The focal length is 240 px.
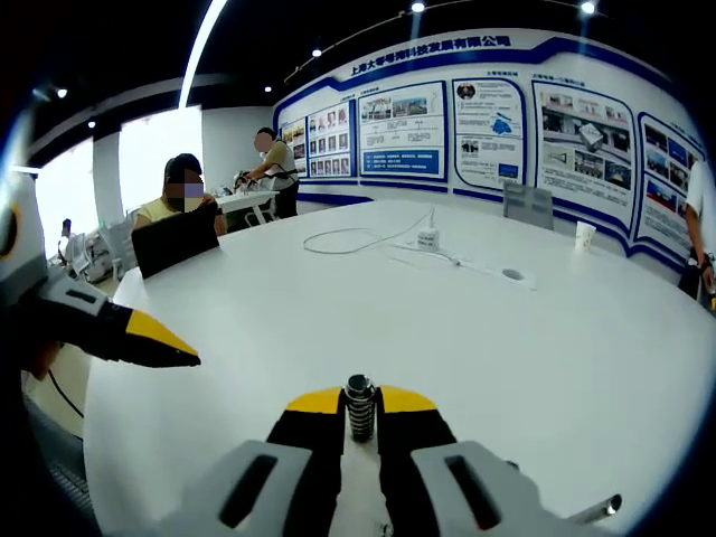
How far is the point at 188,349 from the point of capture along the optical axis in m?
0.100

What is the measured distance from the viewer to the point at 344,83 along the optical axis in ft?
7.728

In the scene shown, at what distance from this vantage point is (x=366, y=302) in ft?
0.923

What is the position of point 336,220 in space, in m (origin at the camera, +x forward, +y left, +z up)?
(0.682, 0.077, 0.165)

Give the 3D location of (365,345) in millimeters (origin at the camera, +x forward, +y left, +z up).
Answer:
(213, -3, -64)

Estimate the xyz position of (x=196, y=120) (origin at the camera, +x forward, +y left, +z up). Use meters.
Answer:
(2.682, 2.940, 2.776)

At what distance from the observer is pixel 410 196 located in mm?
2415

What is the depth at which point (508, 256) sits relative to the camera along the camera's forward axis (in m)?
0.416

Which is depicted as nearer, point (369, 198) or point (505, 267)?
point (505, 267)

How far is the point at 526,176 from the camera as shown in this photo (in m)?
1.461

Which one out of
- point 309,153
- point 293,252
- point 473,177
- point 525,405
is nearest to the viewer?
point 525,405

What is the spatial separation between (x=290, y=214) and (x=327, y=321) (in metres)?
2.409

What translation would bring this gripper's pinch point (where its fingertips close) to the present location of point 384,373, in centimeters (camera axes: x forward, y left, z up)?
(5.5, -1.4, -1.7)

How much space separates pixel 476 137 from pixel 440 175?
0.546 meters

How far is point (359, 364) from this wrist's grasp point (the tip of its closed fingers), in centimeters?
6.7

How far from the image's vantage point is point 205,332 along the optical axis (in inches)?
8.67

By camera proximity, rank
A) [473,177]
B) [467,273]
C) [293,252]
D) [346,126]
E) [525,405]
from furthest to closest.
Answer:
[346,126] → [473,177] → [293,252] → [467,273] → [525,405]

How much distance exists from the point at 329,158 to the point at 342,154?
30.5 centimetres

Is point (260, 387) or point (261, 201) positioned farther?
point (261, 201)

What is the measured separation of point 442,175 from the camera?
204.5 centimetres

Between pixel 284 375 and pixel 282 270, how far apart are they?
0.226 metres

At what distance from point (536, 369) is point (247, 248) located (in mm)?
552

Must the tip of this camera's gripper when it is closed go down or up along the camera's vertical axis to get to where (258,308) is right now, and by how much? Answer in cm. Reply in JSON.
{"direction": "up", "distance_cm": 2.3}

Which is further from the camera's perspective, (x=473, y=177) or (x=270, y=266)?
(x=473, y=177)

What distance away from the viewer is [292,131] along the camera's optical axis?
3.472m

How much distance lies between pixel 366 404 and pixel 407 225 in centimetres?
57.1

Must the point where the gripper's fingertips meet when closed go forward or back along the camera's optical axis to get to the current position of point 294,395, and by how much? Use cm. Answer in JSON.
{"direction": "forward", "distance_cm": 3.4}
